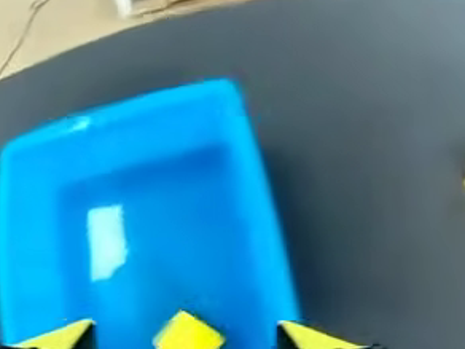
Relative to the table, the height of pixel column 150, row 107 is 2.7in.
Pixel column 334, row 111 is 0.0in above the table.
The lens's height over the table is 9.5in.
